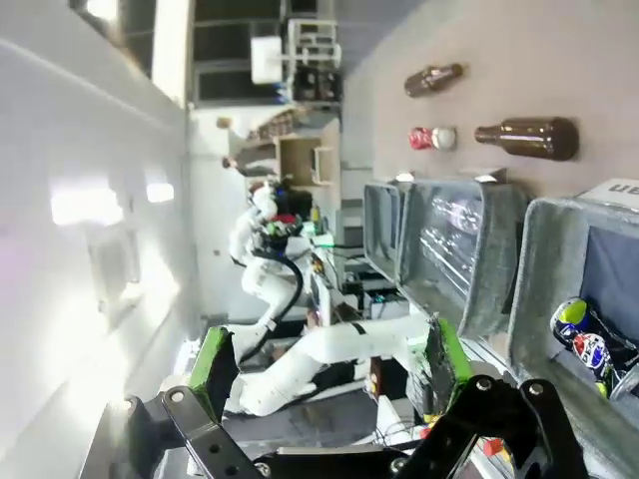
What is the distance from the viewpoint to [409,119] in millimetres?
851

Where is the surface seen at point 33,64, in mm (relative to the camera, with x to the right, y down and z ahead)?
(-1732, -1103, 1483)

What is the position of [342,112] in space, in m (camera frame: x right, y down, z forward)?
(0.332, -1.966, 5.052)

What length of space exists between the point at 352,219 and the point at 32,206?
203.0cm

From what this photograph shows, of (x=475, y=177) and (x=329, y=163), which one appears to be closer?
(x=475, y=177)

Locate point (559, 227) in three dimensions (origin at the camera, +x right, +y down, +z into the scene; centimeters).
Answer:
(28.7, -2.4, 36.9)

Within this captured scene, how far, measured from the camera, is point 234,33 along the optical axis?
496.9 centimetres

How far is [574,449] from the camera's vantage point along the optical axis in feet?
0.209

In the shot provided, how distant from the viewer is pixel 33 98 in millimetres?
1557

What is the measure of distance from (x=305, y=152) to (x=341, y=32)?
335.5 centimetres

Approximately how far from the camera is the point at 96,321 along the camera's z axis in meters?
2.296

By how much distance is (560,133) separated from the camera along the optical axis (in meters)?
0.343

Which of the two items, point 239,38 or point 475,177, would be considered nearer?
point 475,177

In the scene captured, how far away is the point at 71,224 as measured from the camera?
2083 millimetres

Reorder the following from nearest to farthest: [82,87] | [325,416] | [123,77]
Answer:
[82,87] < [123,77] < [325,416]

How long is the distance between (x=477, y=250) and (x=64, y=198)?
98.47 inches

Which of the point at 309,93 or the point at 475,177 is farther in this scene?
the point at 309,93

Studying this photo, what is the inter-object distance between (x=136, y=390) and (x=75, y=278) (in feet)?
4.147

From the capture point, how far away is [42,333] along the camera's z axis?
5.273 feet

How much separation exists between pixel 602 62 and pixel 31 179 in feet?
7.944

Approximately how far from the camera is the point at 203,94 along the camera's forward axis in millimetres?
5085

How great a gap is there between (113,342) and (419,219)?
271.8 centimetres

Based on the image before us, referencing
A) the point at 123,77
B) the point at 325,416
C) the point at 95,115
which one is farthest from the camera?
the point at 325,416
